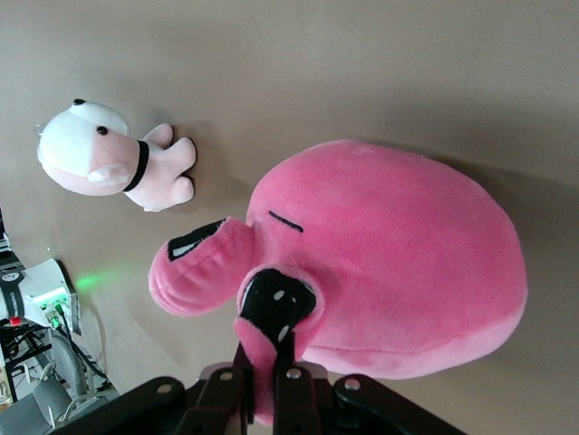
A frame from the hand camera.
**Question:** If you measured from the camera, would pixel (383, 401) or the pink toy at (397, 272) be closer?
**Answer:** From the camera's viewpoint, the closer of pixel (383, 401) and the pink toy at (397, 272) is pixel (383, 401).

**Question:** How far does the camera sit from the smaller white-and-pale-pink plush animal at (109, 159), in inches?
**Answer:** The distance between the lens and the smaller white-and-pale-pink plush animal at (109, 159) is 15.8 inches.

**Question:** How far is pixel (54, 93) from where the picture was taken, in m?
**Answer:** In camera coordinates, pixel (54, 93) has a depth of 0.792 metres.

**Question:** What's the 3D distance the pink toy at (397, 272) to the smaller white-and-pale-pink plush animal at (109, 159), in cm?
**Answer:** The actual distance between the pink toy at (397, 272) and the smaller white-and-pale-pink plush animal at (109, 159) is close to 36.3 centimetres.

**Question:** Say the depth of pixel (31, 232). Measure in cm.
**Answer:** The range from the camera to pixel (31, 232) is 121.8 centimetres.

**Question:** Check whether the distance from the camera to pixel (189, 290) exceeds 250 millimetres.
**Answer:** no

